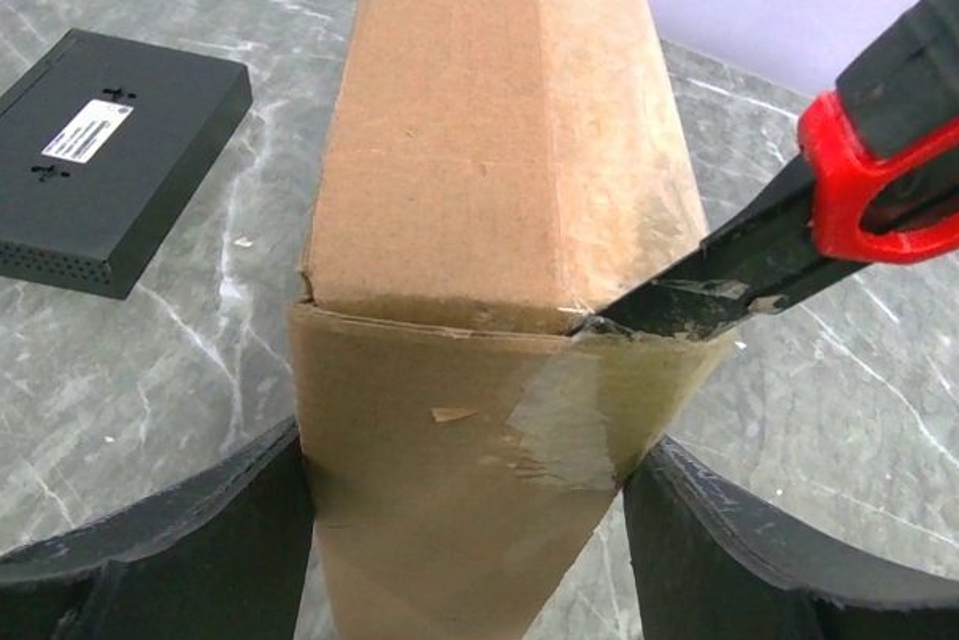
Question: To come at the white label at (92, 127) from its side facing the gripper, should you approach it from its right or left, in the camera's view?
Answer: Right.

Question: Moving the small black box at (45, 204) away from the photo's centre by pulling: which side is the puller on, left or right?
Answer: Left.

